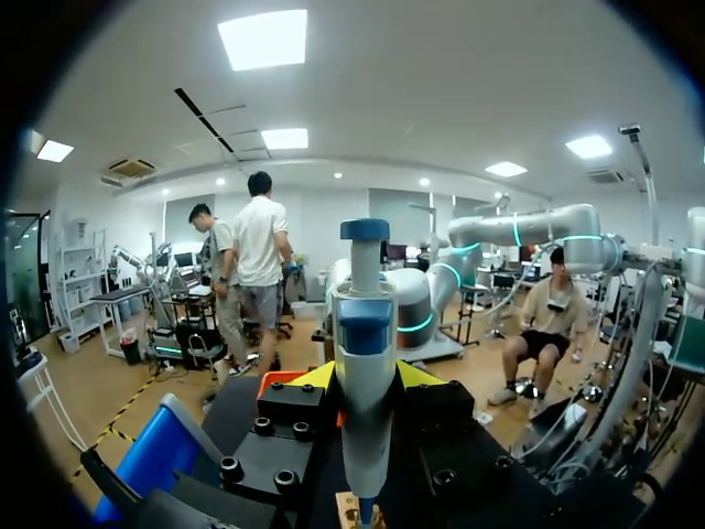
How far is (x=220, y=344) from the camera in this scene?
1.242m

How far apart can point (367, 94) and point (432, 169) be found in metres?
2.470

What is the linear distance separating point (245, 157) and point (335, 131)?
1584 mm

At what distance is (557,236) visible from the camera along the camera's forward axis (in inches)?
18.05

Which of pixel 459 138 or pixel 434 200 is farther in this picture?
pixel 434 200

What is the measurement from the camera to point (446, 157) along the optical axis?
132.89 inches

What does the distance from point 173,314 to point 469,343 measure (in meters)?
3.484

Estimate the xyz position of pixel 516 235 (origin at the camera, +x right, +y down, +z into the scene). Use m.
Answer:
(0.437, -0.116, 0.562)

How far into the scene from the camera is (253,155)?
3.053 m

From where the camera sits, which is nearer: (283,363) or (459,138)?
(283,363)

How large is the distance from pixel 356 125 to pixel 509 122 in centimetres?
185.1

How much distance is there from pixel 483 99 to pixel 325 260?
4.461 meters

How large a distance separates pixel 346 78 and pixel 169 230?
5593mm

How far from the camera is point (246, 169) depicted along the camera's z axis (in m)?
3.305

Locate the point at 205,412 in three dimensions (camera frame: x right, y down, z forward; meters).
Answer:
(-1.195, 1.036, 1.238)

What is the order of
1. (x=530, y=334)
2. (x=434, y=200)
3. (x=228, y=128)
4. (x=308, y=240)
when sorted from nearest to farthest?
(x=530, y=334) < (x=228, y=128) < (x=308, y=240) < (x=434, y=200)

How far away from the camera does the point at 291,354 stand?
2.405 m

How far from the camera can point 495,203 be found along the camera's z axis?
5.514m

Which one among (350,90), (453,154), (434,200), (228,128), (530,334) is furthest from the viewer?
(434,200)

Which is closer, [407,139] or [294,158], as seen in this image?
[407,139]

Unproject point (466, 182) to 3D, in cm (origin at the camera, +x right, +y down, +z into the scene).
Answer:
(220.9, -200.4, 440.1)

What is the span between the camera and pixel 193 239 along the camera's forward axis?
4535mm

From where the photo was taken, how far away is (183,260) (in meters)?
4.194
